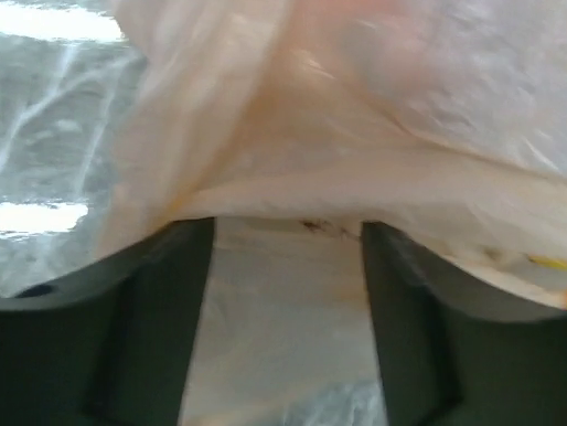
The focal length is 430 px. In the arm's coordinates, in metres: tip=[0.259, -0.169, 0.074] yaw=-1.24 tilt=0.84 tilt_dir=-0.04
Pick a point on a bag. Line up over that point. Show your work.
Bag: at (431, 66)
Where the gripper would land: (273, 206)
Error right in the picture ≈ 0.071 m
Error up in the picture ≈ 0.055 m
Picture right, in the arm's axes = (cos(yaw), sin(yaw)) = (cos(-1.24), sin(-1.24)) = (0.325, -0.946)
Picture up, in the arm's axes = (-sin(yaw), cos(yaw)) = (0.946, 0.325)
Move = error right · picture right + error up · picture up = 0.071 · (0.325, -0.946) + 0.055 · (0.946, 0.325) = (0.075, -0.049) m
Goal = tip + move = (0.259, -0.169) + (0.075, -0.049) = (0.334, -0.218) m
Length of the move = √(0.075² + (-0.049)²) = 0.090 m
Lined up already (within 0.02 m)? 0.090 ≥ 0.02, so no
